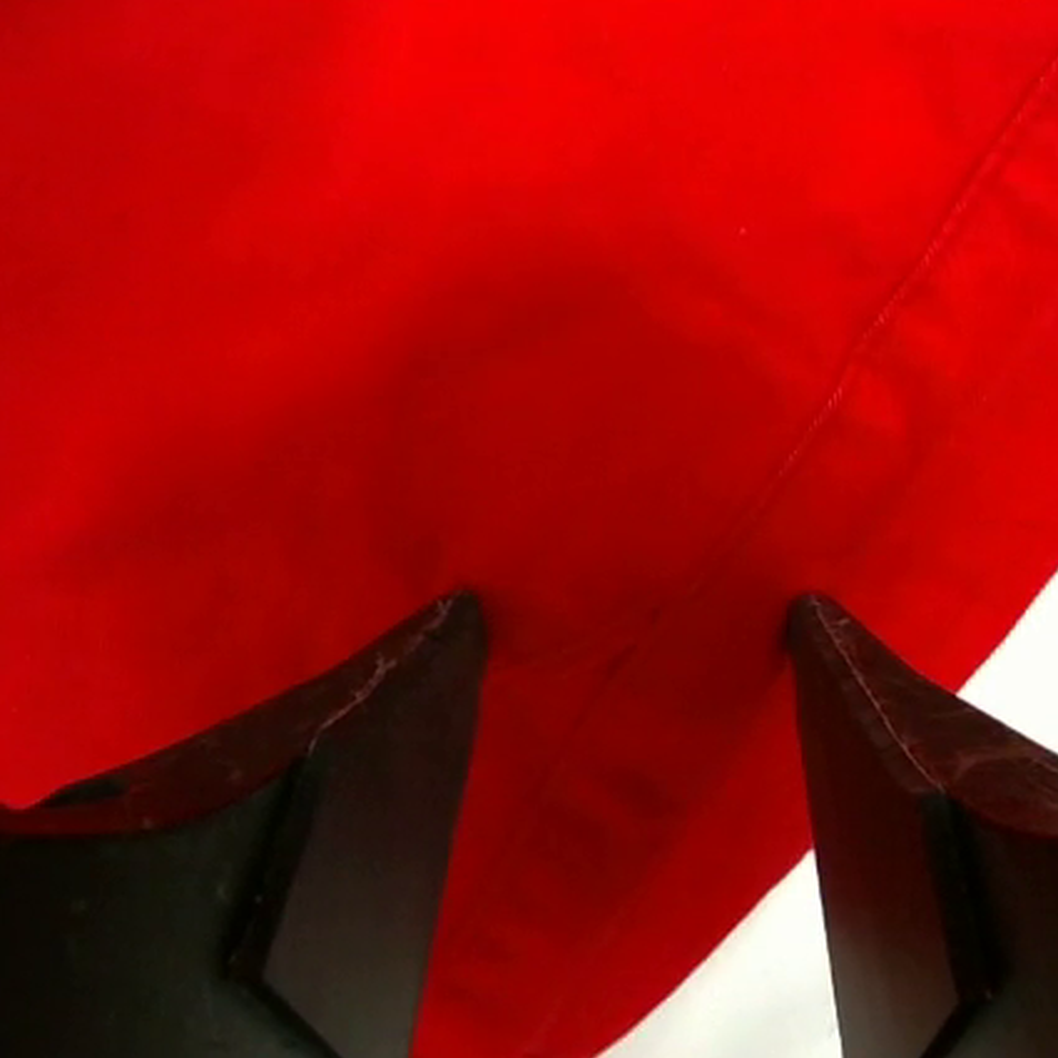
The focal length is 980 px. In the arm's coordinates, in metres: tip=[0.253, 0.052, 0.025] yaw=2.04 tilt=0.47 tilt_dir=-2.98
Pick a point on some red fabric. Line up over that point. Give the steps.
Red fabric: at (514, 202)
Going straight down, the gripper lands at: (632, 615)
Error right in the image: about -0.014 m
Error up in the image: about 0.060 m
Image right, in the arm's axes = (cos(yaw), sin(yaw)) = (cos(2.04), sin(2.04)) = (-0.452, 0.892)
Image up, in the arm's axes = (-sin(yaw), cos(yaw)) = (-0.892, -0.452)
Move = error right * image right + error up * image up = -0.014 * (-0.452, 0.892) + 0.060 * (-0.892, -0.452) = (-0.047, -0.040) m
Goal = tip + move = (0.253, 0.052) + (-0.047, -0.040) = (0.206, 0.012) m
Length of the move = sqrt((-0.047)^2 + (-0.040)^2) = 0.062 m
Lined up before moving (within 0.02 m)? 0.062 >= 0.02, so no
